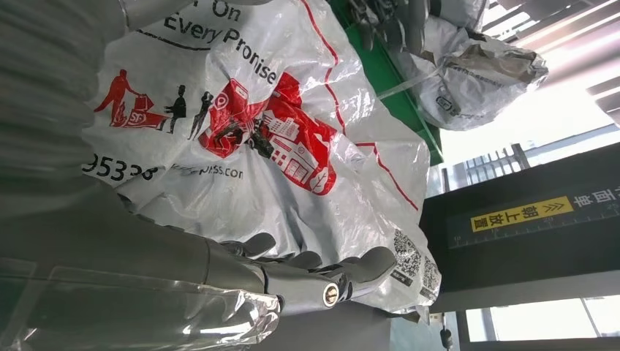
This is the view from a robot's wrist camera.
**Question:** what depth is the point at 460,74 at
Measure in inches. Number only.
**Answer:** 16

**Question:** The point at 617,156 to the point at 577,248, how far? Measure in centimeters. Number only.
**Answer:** 12

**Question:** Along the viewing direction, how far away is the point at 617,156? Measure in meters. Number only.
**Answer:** 0.31

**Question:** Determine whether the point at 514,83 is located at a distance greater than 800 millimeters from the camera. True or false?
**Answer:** false

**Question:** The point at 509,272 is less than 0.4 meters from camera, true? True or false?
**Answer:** true

